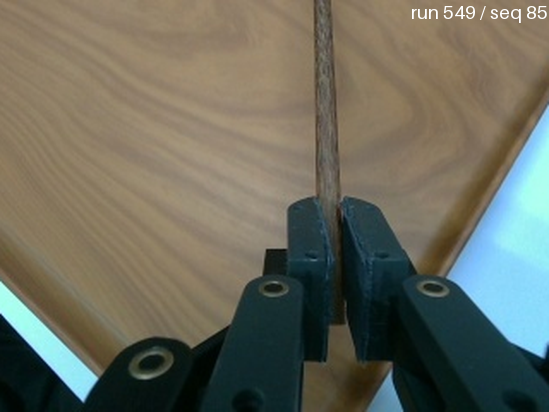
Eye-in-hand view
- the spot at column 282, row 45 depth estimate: 169 mm
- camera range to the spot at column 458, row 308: 62 mm
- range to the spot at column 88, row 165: 161 mm
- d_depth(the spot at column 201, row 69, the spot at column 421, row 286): 102 mm
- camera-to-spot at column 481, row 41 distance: 156 mm
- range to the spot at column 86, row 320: 140 mm
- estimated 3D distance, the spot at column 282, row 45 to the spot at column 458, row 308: 143 mm
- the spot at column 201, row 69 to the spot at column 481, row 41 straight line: 124 mm
